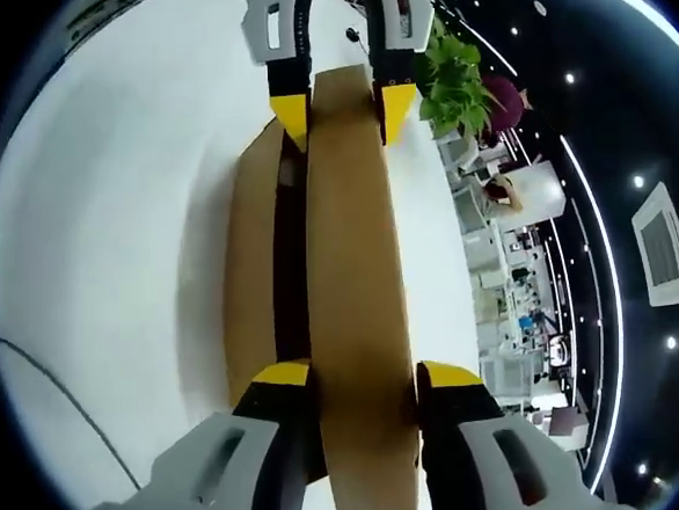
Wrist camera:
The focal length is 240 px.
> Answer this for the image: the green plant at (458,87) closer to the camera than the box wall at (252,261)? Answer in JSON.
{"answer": false}
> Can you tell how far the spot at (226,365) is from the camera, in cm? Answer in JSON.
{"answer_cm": 17.8}
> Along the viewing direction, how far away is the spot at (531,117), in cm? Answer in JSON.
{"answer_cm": 327.4}
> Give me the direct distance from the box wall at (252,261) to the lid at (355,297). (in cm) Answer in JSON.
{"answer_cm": 9.3}
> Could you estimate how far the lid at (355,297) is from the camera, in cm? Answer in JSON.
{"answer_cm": 9.8}
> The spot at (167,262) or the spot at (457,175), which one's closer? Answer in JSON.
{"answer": "spot at (167,262)"}
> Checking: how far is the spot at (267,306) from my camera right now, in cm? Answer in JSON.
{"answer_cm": 14.4}
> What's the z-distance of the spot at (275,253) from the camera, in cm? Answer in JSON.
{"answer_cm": 14.6}
